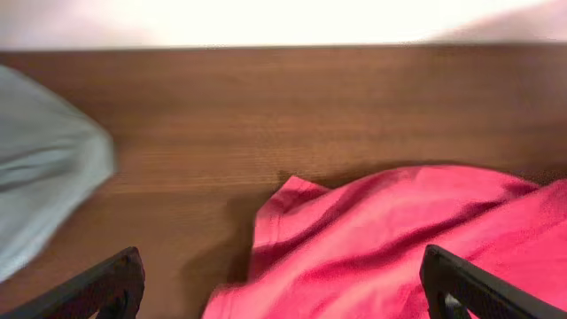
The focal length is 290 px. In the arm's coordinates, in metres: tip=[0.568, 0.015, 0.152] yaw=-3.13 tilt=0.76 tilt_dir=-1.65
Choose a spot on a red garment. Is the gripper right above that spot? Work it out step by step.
Red garment: pixel (343, 237)
Spot straight below the gripper: (267, 254)
Offset right in the picture ≈ 0.060 m
Offset up in the picture ≈ 0.013 m
Picture right, in the arm's axes = (cos(yaw), sin(yaw)) = (cos(-3.13), sin(-3.13)) = (-1.000, -0.012)
Picture up, in the arm's axes = (-sin(yaw), cos(yaw)) = (0.012, -1.000)
Move = offset right × picture right + offset up × picture up = 0.060 × (-1.000, -0.012) + 0.013 × (0.012, -1.000) = (-0.060, -0.014) m
Target = tip + move = (0.568, 0.015) + (-0.060, -0.014) = (0.508, 0.001) m
Length of the move = √((-0.060)² + (-0.014)²) = 0.062 m
Lined up (within 0.02 m)? 0.062 ≥ 0.02, so no
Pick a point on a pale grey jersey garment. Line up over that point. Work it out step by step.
Pale grey jersey garment: pixel (56, 145)
Spot straight below the gripper: (267, 254)
Offset right in the picture ≈ -0.181 m
Offset up in the picture ≈ 0.085 m
Picture right, in the arm's axes = (cos(yaw), sin(yaw)) = (cos(-3.13), sin(-3.13)) = (-1.000, -0.012)
Picture up, in the arm's axes = (-sin(yaw), cos(yaw)) = (0.012, -1.000)
Move = offset right × picture right + offset up × picture up = -0.181 × (-1.000, -0.012) + 0.085 × (0.012, -1.000) = (0.182, -0.083) m
Target = tip + move = (0.568, 0.015) + (0.182, -0.083) = (0.750, -0.068) m
Length of the move = √(0.182² + (-0.083)²) = 0.200 m
Lined up before the move (within 0.02 m)? 0.200 ≥ 0.02, so no
